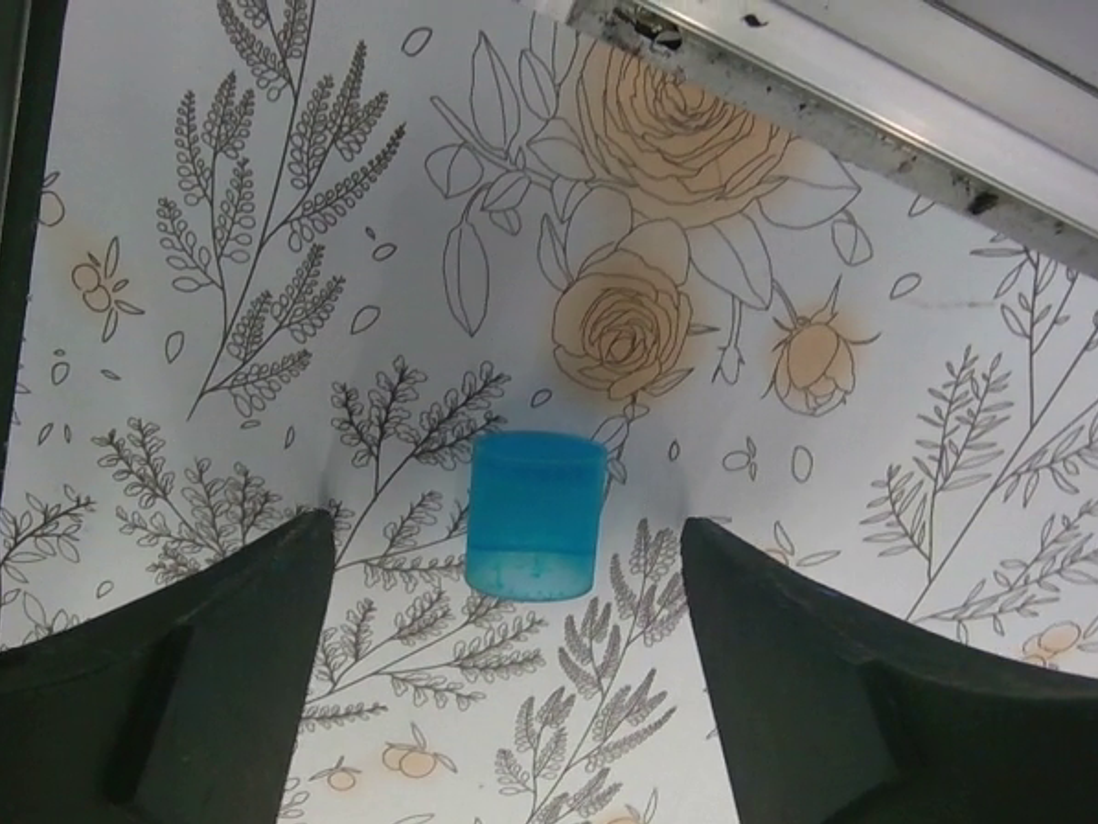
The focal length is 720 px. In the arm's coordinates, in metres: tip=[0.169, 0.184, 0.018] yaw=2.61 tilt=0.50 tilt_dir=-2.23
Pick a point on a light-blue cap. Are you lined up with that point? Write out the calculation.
Light-blue cap: pixel (536, 514)
Going straight down, the gripper lands at: (505, 535)
Offset right in the picture ≈ 0.005 m
Offset up in the picture ≈ 0.009 m
Picture right, in the arm's axes = (cos(yaw), sin(yaw)) = (cos(2.61), sin(2.61)) = (-0.862, 0.507)
Picture up, in the arm's axes = (-sin(yaw), cos(yaw)) = (-0.507, -0.862)
Move = offset right × picture right + offset up × picture up = 0.005 × (-0.862, 0.507) + 0.009 × (-0.507, -0.862) = (-0.009, -0.005) m
Goal = tip + move = (0.169, 0.184) + (-0.009, -0.005) = (0.160, 0.179) m
Length of the move = √((-0.009)² + (-0.005)²) = 0.010 m
Lined up (within 0.02 m)? 0.010 < 0.02, so yes
